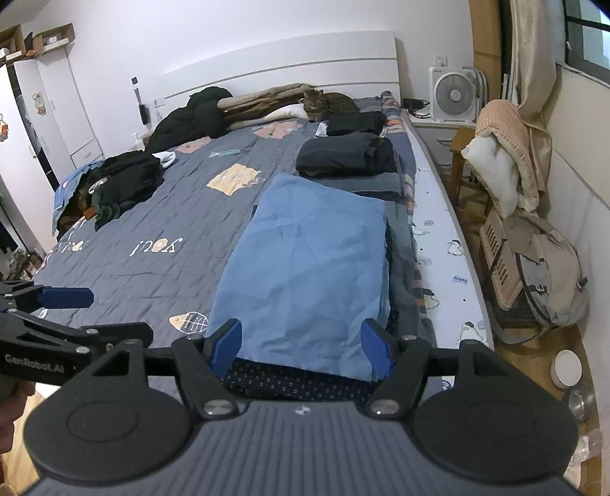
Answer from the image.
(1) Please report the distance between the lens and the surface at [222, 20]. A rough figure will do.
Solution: About 1318 mm
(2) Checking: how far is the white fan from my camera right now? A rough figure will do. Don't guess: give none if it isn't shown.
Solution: About 1268 mm
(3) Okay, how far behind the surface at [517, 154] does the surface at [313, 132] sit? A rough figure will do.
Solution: About 376 mm
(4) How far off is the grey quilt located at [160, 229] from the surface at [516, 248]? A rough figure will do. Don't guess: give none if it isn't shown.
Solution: About 1168 mm
